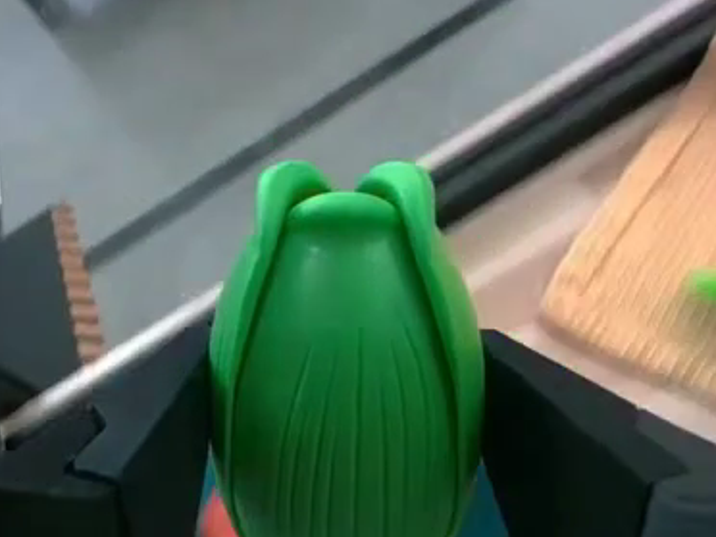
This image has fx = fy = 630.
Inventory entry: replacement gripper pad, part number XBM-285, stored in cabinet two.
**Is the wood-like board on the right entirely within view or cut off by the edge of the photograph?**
The board is cut off by the edge of the photograph.

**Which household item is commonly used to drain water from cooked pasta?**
A colander

**Estimate how far from the lens point <466, 333> is. (Unit: millimetres) Use a full sentence.**
The estimated depth of point <466, 333> from the camera is 90 mm.

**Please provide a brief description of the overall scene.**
A smooth green object with moulded ridges, resembling a toy vegetable, appears in the foreground between dark gripper parts. Behind it are grey surfaces, a metallic-looking edge and a pale area. A light brown, wood-like board lies on the right, with a small bright green item partly visible at the edge of the photograph.

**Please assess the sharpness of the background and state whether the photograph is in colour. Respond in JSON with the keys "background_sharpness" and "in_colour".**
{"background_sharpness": "blurred", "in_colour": true}

**camera-to-point <568, 214> minus camera-to-point <310, 430>? (Unit: millimetres) Use a full sentence.**
From the camera, point <568, 214> is more distant than point <310, 430> by 174 mm.

**Camera distance of the point at <339, 401>? (Unit: millimetres) Use a full sentence.**
Relative to the camera, the point at <339, 401> sits at a depth of 84 mm.

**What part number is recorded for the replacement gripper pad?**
XBM-285

